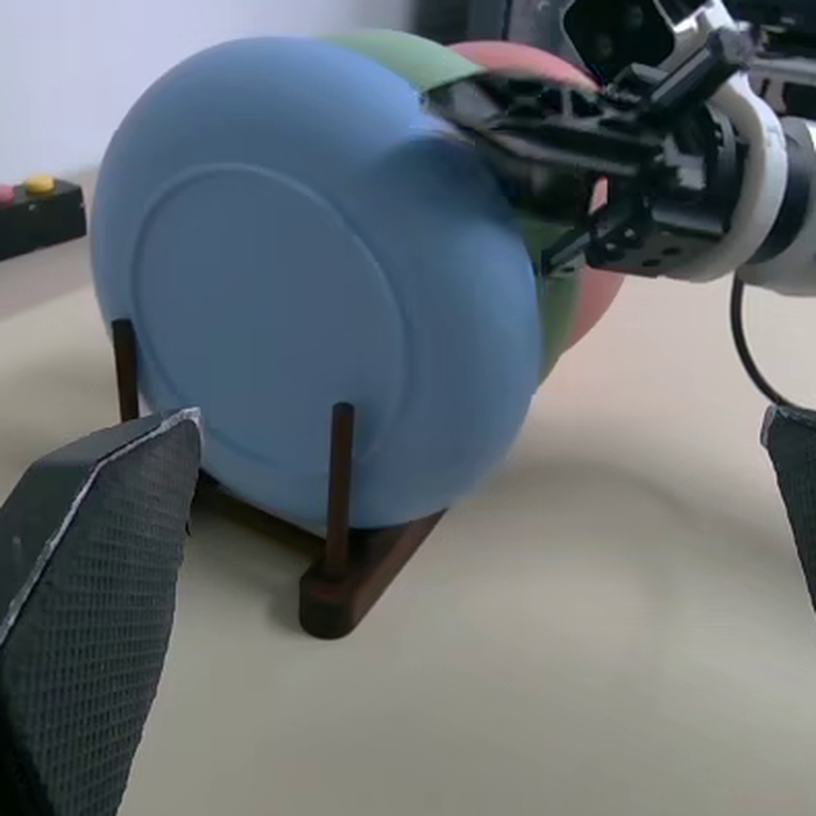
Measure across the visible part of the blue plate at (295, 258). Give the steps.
True size ≈ 17.1 cm
Edge pixels: (149, 92), (484, 473)
Size in the image = √((484 - 149)² + (473 - 92)²) = 507 px
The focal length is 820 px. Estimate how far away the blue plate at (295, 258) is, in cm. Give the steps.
Distance from the camera = focal length × true size / size in the image = 820 × 17.1 / 507 = 27.7 cm
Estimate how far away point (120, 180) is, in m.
0.28
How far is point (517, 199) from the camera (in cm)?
26.3
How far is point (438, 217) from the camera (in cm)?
24.9
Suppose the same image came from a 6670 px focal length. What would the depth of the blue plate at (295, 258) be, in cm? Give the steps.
Distance from the camera = focal length × true size / size in the image = 6670 × 17.1 / 507 = 225.0 cm
